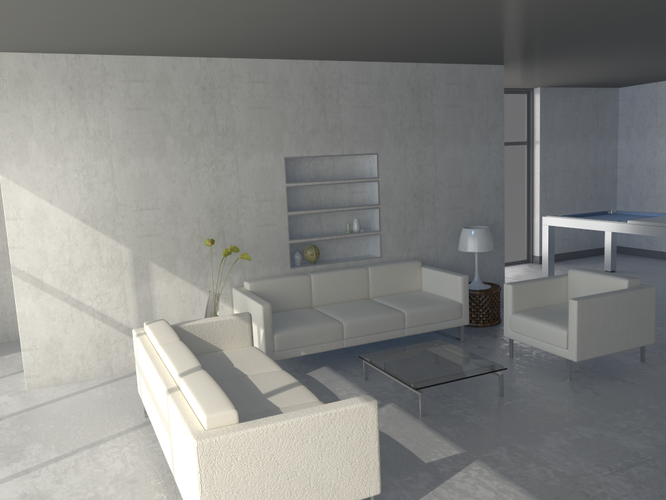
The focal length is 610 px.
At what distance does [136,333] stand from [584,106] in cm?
750

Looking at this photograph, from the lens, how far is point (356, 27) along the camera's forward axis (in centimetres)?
409

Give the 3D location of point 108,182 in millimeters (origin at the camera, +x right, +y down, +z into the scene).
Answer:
(-1747, -524, 4702)

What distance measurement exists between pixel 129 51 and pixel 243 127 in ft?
3.49

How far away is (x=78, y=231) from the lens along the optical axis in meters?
4.65

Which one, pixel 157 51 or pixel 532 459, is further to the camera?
pixel 157 51

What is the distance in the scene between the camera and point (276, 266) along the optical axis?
212 inches

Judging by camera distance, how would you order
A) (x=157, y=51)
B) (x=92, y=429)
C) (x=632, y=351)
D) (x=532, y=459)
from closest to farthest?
(x=532, y=459) → (x=92, y=429) → (x=157, y=51) → (x=632, y=351)

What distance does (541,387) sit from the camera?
4232 mm

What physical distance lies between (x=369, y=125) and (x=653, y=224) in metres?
3.09

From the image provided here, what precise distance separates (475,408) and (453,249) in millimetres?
2485

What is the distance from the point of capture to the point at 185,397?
9.06ft

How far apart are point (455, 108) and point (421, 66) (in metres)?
0.55

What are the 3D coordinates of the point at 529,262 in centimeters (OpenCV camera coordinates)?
(290, 19, 900)

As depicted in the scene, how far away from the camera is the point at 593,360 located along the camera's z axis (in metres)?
4.72

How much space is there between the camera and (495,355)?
4933 mm

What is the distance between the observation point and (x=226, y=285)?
17.1 ft

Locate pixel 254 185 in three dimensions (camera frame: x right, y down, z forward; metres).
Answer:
(-0.67, -0.56, 5.21)

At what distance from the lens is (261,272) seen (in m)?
5.32

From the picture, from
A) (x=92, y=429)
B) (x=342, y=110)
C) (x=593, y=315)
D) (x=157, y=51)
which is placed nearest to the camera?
(x=92, y=429)

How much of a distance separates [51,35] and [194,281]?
2.13m

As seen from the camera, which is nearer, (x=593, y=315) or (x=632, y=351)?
(x=593, y=315)
